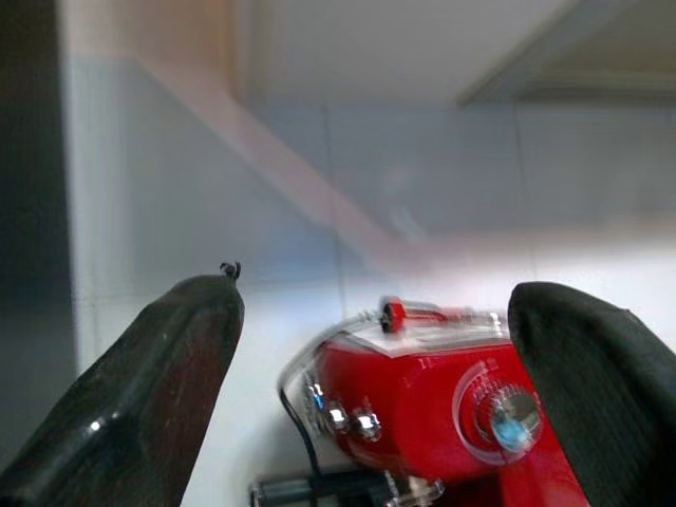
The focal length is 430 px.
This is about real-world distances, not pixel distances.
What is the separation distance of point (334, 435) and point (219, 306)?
0.998ft

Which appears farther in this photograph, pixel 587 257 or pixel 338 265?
pixel 587 257

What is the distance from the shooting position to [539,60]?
46.6cm

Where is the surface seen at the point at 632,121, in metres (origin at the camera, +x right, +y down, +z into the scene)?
(0.514, -0.232, 0.763)

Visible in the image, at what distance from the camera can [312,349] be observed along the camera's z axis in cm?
50.6

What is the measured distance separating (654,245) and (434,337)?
0.60 m

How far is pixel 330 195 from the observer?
546mm

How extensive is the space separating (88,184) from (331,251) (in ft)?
0.93

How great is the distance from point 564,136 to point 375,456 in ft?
2.12

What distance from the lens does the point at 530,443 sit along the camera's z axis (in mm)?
312

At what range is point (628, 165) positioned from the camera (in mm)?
755

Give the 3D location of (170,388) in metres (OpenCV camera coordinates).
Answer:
(-0.026, 0.020, 0.064)

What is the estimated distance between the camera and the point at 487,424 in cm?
30.6

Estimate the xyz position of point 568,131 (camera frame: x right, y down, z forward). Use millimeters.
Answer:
(386, -207, 736)

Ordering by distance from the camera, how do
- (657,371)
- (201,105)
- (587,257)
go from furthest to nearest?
(587,257) → (201,105) → (657,371)

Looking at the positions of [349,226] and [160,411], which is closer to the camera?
[160,411]

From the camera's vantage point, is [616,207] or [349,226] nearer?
[349,226]

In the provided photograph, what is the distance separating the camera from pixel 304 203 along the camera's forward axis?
0.54 meters

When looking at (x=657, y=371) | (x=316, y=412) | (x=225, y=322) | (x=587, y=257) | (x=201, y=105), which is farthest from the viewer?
(x=587, y=257)

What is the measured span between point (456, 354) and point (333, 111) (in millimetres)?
351

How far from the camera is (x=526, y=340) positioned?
0.304 feet

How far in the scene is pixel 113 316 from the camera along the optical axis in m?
0.46

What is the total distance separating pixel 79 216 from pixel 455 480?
443 mm
